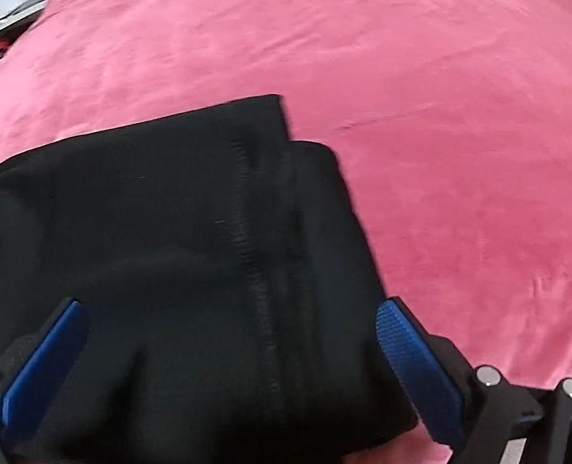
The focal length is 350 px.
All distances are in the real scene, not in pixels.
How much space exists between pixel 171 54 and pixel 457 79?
0.350 m

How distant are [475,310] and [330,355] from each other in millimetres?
108

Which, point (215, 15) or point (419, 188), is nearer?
point (419, 188)

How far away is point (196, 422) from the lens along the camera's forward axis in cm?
13.1

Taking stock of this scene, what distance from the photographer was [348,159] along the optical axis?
26.7 cm

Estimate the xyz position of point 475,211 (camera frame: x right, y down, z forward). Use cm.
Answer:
(14.0, -1.2, 23.2)

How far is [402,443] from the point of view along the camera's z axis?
0.155 meters

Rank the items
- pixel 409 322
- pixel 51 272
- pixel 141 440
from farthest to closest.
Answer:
pixel 51 272 > pixel 141 440 > pixel 409 322

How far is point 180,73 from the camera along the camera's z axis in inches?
14.23

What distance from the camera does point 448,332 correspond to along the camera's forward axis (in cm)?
18.7

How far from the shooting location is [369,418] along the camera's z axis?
0.439 ft

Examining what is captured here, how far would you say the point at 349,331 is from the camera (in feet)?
0.510

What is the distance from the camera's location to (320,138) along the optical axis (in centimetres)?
28.1

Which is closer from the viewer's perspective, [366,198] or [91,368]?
[91,368]

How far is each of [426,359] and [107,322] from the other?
0.477 feet

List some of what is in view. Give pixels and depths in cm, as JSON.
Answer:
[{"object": "pants", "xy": [174, 296], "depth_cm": 16.4}]

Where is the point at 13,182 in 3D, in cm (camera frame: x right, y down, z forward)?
(-20.0, -3.4, 20.2)

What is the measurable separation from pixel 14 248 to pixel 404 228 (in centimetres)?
26.3
